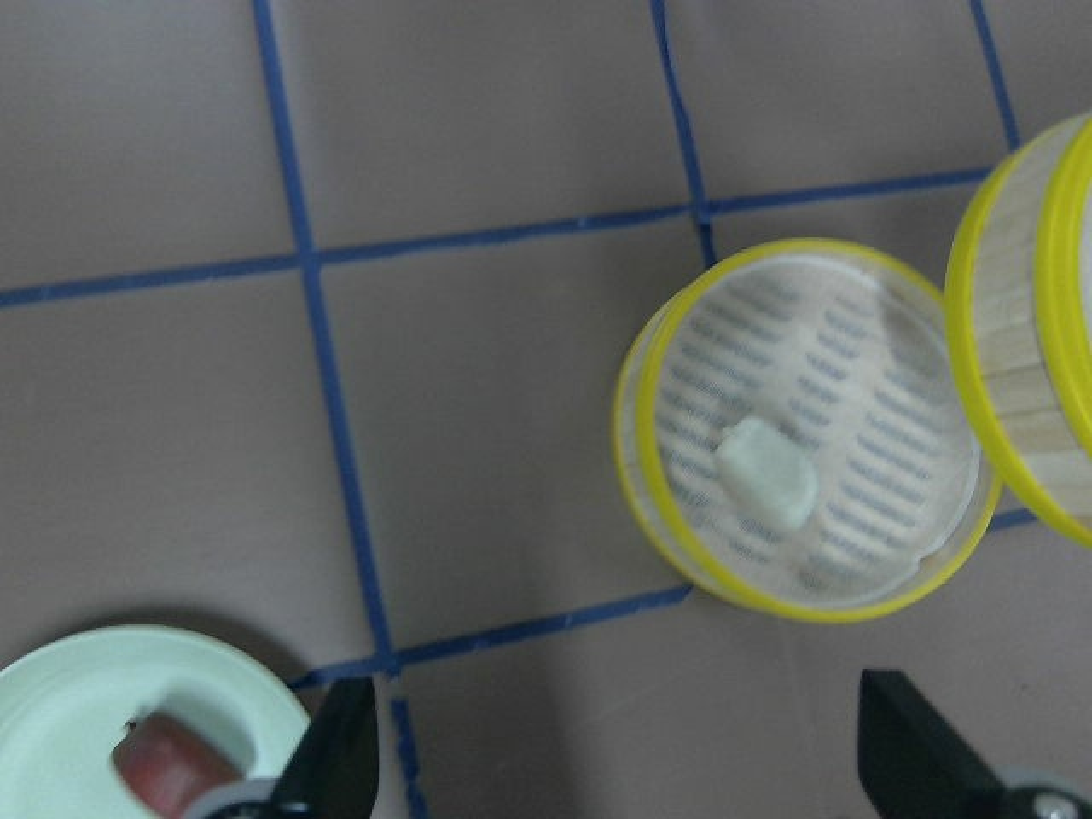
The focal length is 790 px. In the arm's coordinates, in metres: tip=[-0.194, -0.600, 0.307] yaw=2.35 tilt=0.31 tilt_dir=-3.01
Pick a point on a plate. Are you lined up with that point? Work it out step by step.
Plate: at (70, 698)
Spot straight below the gripper: (478, 581)
Error right in the picture: about -0.216 m
Error up in the picture: about -0.054 m
Picture right, in the arm's axes = (cos(yaw), sin(yaw)) = (cos(2.35), sin(2.35)) = (-0.703, 0.711)
Picture up, in the arm's axes = (-sin(yaw), cos(yaw)) = (-0.711, -0.703)
Move = error right * picture right + error up * picture up = -0.216 * (-0.703, 0.711) + (-0.054) * (-0.711, -0.703) = (0.190, -0.116) m
New position = tip + move = (-0.194, -0.600) + (0.190, -0.116) = (-0.004, -0.716) m
Distance to move = sqrt(0.190^2 + (-0.116)^2) = 0.223 m
Lined up (within 0.02 m)? 0.223 >= 0.02, so no
